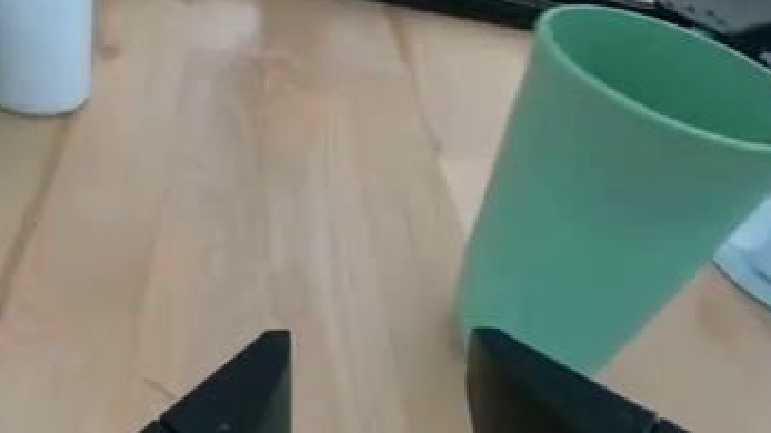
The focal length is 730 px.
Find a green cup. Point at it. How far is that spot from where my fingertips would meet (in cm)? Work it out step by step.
Where the fingertips would meet: at (378, 359), depth ≈ 10.9 cm
Green cup: at (643, 163), depth ≈ 19.8 cm
Forward = object depth - fingertip depth = 19.8 - 10.9 = 8.9 cm
Right of the fingertips ≈ 8.1 cm
Down from the fingertips ≈ -3.8 cm
Straight-line distance = √(forward² + right² + down²) = √(8.9² + 8.1² + (-3.8)²) = 12.6 cm
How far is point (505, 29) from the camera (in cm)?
56.7
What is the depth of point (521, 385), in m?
0.085
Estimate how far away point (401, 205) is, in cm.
35.0
